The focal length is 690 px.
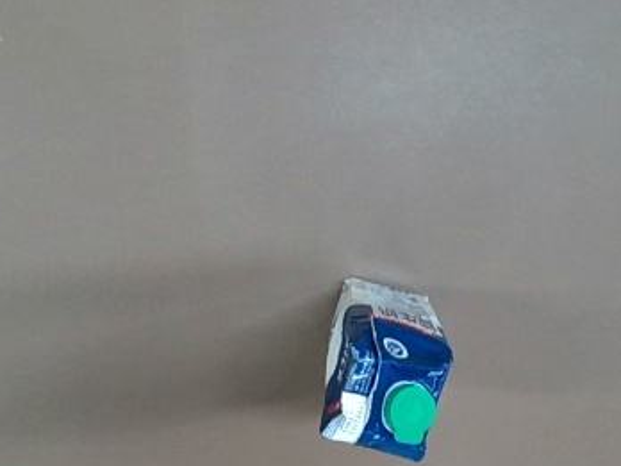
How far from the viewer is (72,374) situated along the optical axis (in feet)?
2.042

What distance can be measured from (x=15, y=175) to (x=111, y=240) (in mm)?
99

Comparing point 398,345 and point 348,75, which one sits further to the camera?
point 348,75

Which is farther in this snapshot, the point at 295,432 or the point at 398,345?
the point at 295,432

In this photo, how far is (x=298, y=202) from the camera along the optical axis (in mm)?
602

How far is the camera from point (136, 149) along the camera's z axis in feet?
1.970

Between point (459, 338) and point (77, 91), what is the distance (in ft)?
1.291

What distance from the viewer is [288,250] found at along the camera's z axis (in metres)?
0.607

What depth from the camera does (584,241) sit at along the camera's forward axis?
1.969ft

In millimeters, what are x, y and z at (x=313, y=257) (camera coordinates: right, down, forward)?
(2, 23, 607)

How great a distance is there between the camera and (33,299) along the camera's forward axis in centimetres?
61.6

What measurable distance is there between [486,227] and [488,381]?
139 millimetres

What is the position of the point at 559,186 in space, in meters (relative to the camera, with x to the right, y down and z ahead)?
(0.214, -0.039, 0.595)

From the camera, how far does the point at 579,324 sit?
608mm

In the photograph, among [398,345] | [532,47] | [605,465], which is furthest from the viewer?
[605,465]

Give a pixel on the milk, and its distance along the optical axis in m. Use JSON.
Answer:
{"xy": [386, 375], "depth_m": 0.412}

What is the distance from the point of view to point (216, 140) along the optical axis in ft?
1.963

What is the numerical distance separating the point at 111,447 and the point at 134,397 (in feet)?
0.179
